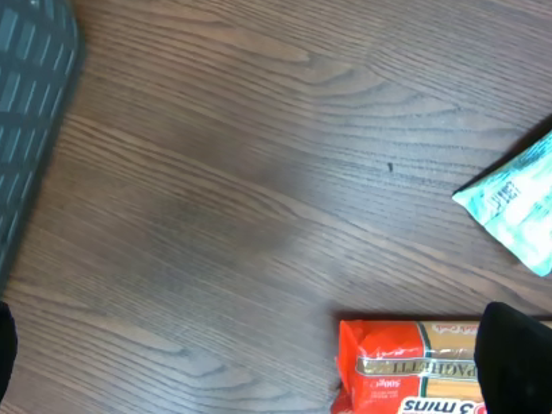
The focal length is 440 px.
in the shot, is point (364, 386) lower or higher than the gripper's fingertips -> In the shot, point (364, 386) appears lower than the gripper's fingertips.
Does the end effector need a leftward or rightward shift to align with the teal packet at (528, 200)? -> The teal packet at (528, 200)? right.
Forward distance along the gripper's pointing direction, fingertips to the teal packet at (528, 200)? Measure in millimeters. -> 222 millimeters along the approach axis.
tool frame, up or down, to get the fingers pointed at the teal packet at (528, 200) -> The gripper should go down.
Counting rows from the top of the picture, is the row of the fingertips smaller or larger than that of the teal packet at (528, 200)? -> The row number is larger for the fingertips.
